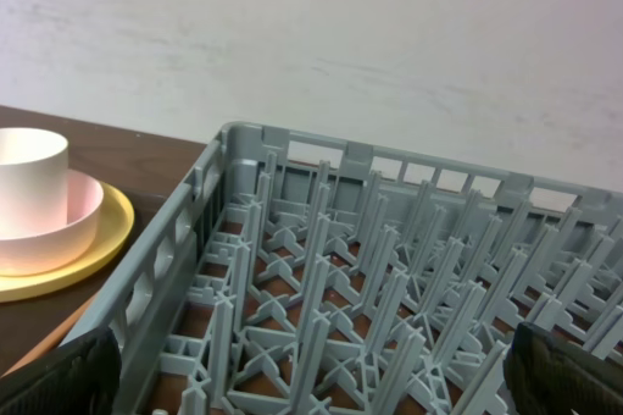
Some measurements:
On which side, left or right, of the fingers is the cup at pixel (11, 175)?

left

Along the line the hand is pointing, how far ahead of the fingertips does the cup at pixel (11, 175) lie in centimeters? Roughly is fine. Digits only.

20

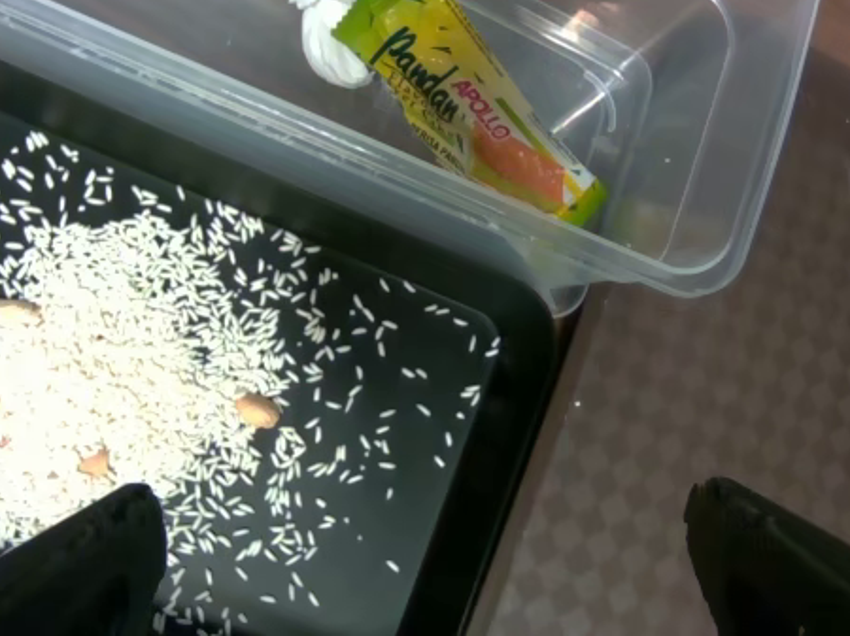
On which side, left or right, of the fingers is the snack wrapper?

right

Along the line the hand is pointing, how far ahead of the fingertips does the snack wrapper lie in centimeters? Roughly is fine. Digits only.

19

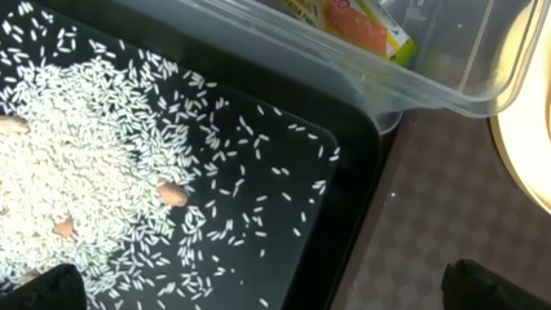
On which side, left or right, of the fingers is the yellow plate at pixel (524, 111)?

right

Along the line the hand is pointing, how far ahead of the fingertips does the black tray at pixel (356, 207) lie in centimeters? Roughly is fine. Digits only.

14

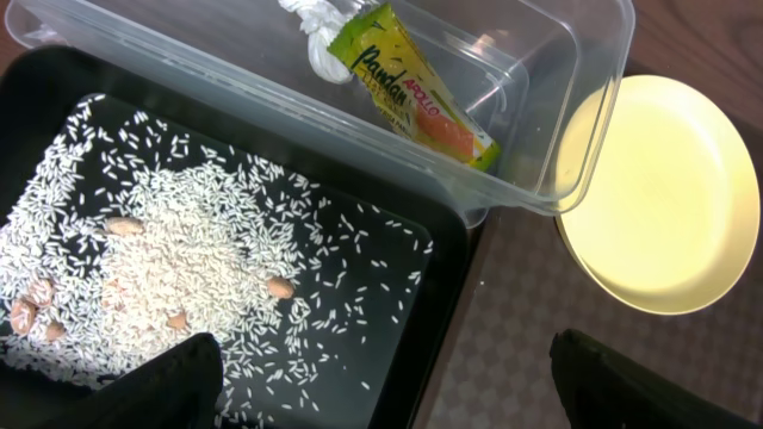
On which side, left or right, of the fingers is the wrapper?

right

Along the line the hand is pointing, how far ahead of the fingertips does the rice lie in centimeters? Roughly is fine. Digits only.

14

